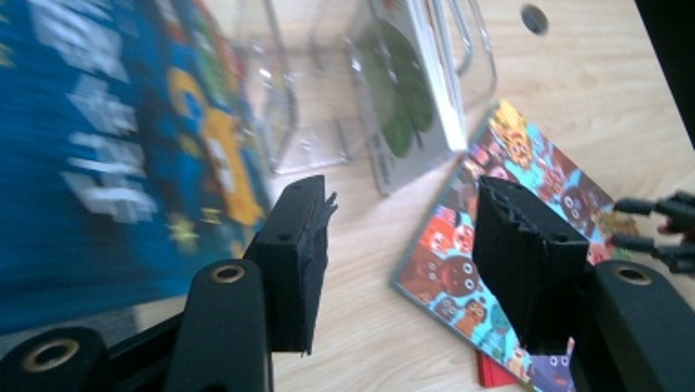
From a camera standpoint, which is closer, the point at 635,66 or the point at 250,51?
the point at 250,51

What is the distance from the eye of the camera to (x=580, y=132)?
536 millimetres

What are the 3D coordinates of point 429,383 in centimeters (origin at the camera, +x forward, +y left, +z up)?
(37.8, -8.0, -18.3)

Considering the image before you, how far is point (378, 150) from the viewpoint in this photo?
392mm

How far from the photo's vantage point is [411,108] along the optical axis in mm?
321

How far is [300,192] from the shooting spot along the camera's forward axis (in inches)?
3.78

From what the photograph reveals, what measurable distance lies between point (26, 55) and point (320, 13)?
0.36 metres

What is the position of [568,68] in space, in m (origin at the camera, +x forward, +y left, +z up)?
(0.559, -0.318, 0.184)

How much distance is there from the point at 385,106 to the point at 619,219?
379mm

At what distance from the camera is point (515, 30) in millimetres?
541

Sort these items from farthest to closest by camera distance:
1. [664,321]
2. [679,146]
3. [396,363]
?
1. [679,146]
2. [396,363]
3. [664,321]

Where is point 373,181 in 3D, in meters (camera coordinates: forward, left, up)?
(0.411, -0.027, 0.015)

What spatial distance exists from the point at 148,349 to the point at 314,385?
31.0 cm

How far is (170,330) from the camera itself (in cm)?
7.0

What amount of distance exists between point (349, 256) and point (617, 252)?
34.6cm

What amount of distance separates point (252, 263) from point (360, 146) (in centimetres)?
34.9

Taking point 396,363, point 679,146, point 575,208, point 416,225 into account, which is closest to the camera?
point 396,363

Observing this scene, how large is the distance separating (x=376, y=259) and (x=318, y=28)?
0.842ft

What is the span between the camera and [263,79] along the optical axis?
0.39 meters

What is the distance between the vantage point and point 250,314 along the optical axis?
0.06 metres

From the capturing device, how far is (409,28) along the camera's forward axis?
300mm

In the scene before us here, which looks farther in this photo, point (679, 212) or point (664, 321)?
point (679, 212)
